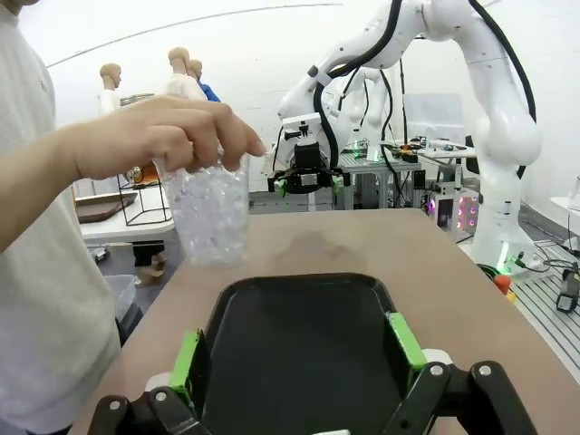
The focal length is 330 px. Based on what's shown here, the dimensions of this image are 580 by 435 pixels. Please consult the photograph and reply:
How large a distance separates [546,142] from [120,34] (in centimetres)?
510.0

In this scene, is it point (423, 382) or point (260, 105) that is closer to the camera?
point (423, 382)

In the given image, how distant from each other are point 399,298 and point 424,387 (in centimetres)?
42.8

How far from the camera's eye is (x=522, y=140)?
0.564 m

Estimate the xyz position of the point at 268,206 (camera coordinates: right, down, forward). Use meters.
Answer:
(-0.359, -0.376, 4.097)

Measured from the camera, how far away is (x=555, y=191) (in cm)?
241.5

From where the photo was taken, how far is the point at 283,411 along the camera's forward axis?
1.028 feet

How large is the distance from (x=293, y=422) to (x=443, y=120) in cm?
241.6

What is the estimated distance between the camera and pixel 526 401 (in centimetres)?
27.5

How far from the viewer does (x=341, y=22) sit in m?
3.554

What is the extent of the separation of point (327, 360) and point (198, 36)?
4.313 meters

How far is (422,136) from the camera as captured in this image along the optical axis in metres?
2.436

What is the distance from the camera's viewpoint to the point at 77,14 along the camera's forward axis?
2.968 metres

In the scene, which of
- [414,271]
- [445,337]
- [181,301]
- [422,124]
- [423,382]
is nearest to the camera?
[423,382]

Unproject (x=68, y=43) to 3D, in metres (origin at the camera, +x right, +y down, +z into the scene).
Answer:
(-3.157, -2.650, 3.132)

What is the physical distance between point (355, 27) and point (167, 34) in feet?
7.986

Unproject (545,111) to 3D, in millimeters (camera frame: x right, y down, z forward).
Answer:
(2314, -1158, 2264)

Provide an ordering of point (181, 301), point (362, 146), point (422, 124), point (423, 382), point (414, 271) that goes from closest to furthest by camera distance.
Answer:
point (423, 382) → point (181, 301) → point (414, 271) → point (422, 124) → point (362, 146)

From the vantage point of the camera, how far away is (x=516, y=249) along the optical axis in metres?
0.710

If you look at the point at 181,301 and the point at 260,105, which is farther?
the point at 260,105

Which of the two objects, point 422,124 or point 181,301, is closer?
point 181,301

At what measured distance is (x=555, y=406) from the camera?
0.828 feet

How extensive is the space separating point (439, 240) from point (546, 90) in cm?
280.1
